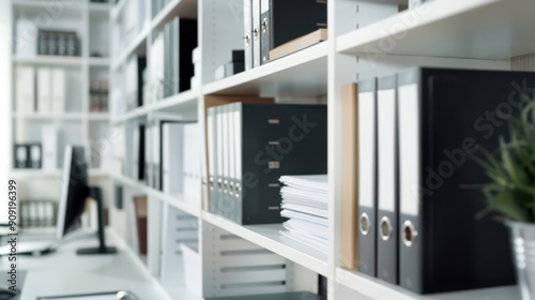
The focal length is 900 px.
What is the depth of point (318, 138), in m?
2.09
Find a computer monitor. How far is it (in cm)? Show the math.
Pixel: (78, 198)
Endpoints: (69, 145), (89, 253)
Span in pixels = √((89 - 69)² + (253 - 145)²) = 110 px
Physical span ≈ 40.8 cm
Distance = focal length · physical span / span in pixels = 900 · 40.8 / 110 = 333.8 cm
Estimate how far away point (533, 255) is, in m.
1.20
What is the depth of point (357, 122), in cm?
146.9
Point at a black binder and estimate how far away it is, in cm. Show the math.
Pixel: (385, 180)
Endpoints: (385, 77), (387, 281)
Span in pixels = √((387 - 385)² + (281 - 77)²) = 204 px
Physical span ≈ 31.6 cm
Distance = focal length · physical span / span in pixels = 900 · 31.6 / 204 = 139.4 cm
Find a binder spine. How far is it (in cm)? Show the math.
Pixel: (409, 181)
Endpoints: (409, 72), (413, 290)
Span in pixels = √((413 - 409)² + (290 - 72)²) = 218 px
Physical span ≈ 32.7 cm
Distance = focal length · physical span / span in pixels = 900 · 32.7 / 218 = 135.0 cm
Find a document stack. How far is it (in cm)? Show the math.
Pixel: (306, 209)
Endpoints: (300, 176), (311, 246)
Span in pixels = √((311 - 300)² + (246 - 176)²) = 71 px
Physical span ≈ 13.9 cm
Distance = focal length · physical span / span in pixels = 900 · 13.9 / 71 = 176.2 cm
